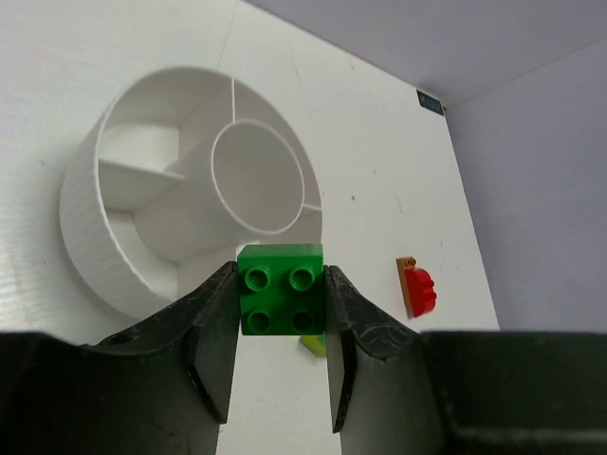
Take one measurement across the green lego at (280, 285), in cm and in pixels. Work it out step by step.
True size ~ 3.4 cm
Edges: (280, 245), (281, 334)
Size in the image = sqrt((281 - 280)**2 + (334 - 245)**2) = 89 px
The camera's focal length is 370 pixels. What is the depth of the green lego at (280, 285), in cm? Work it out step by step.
Depth = focal length * true size / size in the image = 370 * 3.4 / 89 = 14.1 cm
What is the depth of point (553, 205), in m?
0.691
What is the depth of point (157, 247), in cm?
22.9
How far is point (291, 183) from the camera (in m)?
0.217
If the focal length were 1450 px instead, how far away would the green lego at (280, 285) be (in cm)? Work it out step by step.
Depth = focal length * true size / size in the image = 1450 * 3.4 / 89 = 55.4 cm
